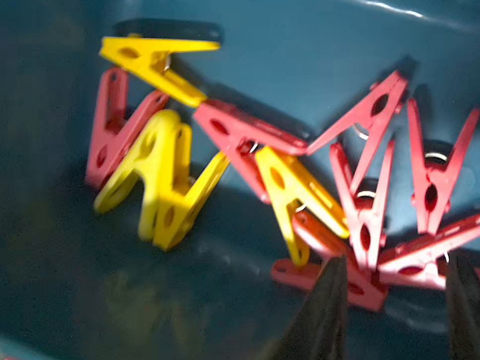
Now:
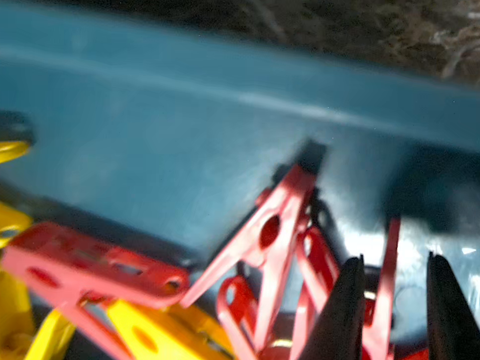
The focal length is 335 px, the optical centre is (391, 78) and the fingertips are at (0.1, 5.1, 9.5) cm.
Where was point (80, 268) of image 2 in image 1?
[244, 122]
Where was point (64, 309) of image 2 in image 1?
[227, 151]
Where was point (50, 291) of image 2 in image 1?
[221, 138]
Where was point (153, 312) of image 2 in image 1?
[287, 157]
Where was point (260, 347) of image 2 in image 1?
[357, 190]
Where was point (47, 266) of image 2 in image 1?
[223, 118]
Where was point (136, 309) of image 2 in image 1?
[276, 154]
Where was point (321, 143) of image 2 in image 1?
[415, 59]
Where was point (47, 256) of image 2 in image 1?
[224, 112]
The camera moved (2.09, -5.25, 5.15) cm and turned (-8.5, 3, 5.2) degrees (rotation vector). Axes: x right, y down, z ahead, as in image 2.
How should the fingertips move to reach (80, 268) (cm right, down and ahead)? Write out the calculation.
In image 1: (244, 122)
Lens distortion: small
With the camera's turn undone = (244, 122) rotated by (8.5, -3, -5.2) degrees = (227, 87)
Parallax in y = 87 − 268 = -181 px
Pixels from centre = 87 − 78 = 9 px
Depth = (focal length × move down − pixels from centre × move ahead) ÷ parallax = (335 × (-5.25) − 9 × 5.15) ÷ (-181) = (-1758.75 − 46.35) ÷ (-181) = -1805.1 ÷ (-181) = 10.0 cm
Right of the camera ≈ -9.3 cm
Down from the camera ≈ 5.3 cm
From the fingertips = (right, down, depth) − fingertips = (-9.3, 5.3, 10.0) − (0.1, 5.1, 9.5) = (-9.4, 0.2, 0.5) cm
If I closed now, would that point be between the fingertips? no
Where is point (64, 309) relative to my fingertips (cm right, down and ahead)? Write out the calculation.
In image 1: (227, 151)
Lens distortion: small
With the camera's turn undone = (227, 151) rotated by (8.5, -3, -5.2) degrees = (214, 117)
Parallax in y = 117 − 309 = -192 px
Pixels from centre = 117 − 78 = 39 px
Depth = (focal length × move down − pixels from centre × move ahead) ÷ parallax = (335 × (-5.25) − 39 × 5.15) ÷ (-192) = (-1758.75 − 200.85) ÷ (-192) = -1959.6 ÷ (-192) = 10.2 cm
Right of the camera ≈ -10.0 cm
Down from the camera ≈ 6.6 cm
From the fingertips = (right, down, depth) − fingertips = (-10.0, 6.6, 10.2) − (0.1, 5.1, 9.5) = (-10.1, 1.5, 0.7) cm
If I closed now, would that point be between the fingertips? no
